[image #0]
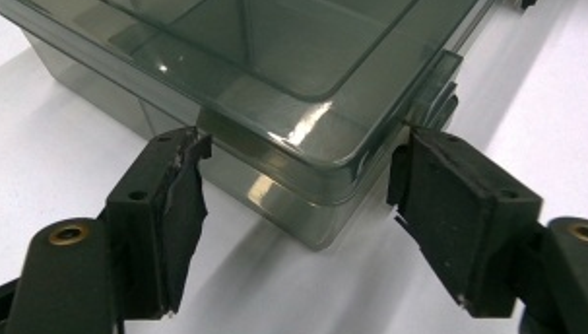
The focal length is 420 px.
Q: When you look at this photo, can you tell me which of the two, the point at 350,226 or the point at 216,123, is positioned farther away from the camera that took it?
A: The point at 350,226
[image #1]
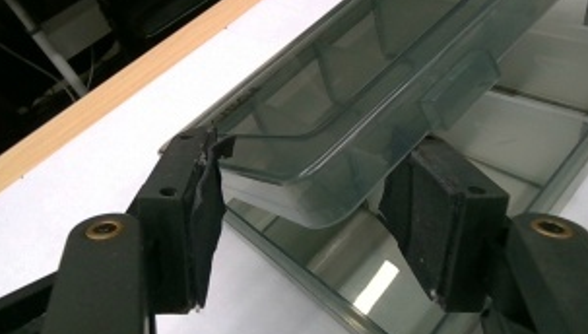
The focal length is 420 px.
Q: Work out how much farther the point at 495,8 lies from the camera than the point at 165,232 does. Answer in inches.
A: 1.5 in
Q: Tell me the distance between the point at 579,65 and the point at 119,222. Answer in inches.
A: 7.6 in
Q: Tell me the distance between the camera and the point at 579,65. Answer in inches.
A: 7.2 in
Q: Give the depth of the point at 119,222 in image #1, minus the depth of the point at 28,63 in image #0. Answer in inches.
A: -3.7 in
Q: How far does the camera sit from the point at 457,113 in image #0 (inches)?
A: 6.0 in
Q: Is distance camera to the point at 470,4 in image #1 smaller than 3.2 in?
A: Nope
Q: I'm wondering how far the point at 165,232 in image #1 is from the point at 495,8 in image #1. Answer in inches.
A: 4.0 in
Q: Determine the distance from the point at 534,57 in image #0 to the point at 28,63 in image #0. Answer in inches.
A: 8.0 in
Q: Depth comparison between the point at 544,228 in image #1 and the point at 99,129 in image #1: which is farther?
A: The point at 99,129 in image #1
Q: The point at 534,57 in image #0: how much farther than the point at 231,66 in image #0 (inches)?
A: 2.9 in
